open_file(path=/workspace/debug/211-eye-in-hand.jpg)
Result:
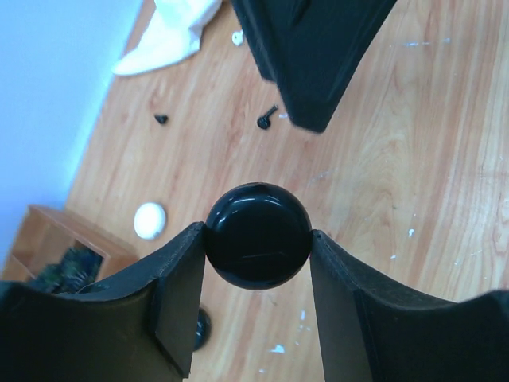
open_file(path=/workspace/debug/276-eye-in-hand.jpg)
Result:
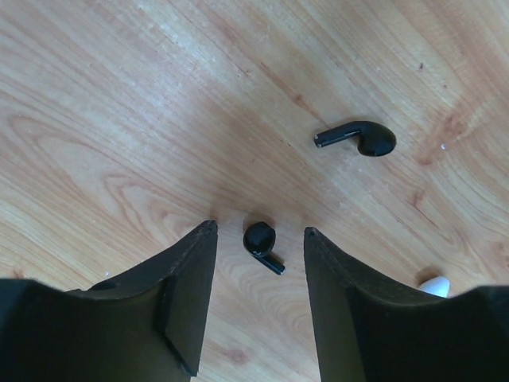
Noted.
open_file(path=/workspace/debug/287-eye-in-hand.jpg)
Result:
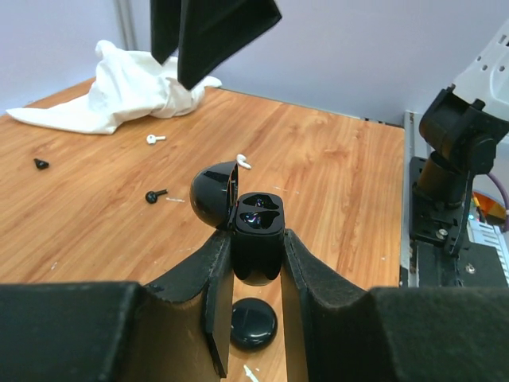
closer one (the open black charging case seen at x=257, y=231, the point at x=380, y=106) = open black charging case seen at x=257, y=231
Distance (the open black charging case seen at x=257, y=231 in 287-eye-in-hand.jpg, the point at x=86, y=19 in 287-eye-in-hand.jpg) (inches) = 32.3
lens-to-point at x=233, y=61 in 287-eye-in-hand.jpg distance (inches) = 30.4
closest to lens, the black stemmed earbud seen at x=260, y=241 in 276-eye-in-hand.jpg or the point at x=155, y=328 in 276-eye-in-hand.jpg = point at x=155, y=328 in 276-eye-in-hand.jpg
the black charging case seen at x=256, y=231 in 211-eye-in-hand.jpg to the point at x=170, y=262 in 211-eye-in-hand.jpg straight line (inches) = 1.8
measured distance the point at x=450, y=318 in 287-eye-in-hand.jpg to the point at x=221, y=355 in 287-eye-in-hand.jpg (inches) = 3.2
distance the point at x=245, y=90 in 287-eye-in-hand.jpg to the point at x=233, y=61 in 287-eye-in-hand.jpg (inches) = 3.0
